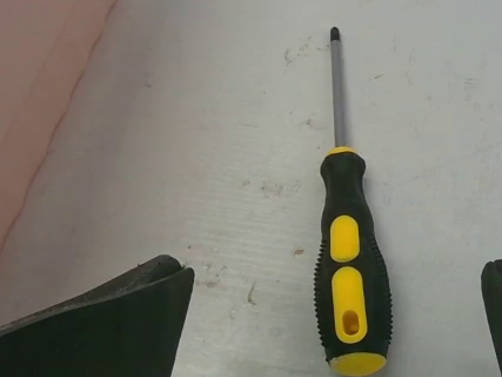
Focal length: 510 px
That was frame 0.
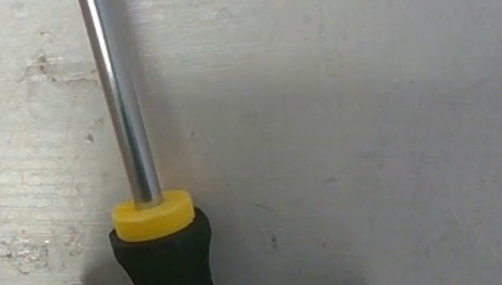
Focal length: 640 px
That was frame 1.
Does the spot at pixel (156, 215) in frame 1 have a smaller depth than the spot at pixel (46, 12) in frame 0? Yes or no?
Yes.

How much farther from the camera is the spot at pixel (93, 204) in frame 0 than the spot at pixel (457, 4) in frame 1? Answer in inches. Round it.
5

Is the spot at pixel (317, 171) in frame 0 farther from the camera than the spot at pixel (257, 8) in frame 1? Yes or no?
Yes.

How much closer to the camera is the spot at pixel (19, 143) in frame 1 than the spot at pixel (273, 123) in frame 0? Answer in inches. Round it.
5

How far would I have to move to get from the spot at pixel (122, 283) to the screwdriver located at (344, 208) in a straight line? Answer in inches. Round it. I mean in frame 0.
4

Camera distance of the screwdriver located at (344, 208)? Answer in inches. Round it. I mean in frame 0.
8

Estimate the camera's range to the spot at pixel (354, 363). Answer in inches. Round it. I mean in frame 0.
7

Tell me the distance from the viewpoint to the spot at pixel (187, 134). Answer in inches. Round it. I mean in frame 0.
11

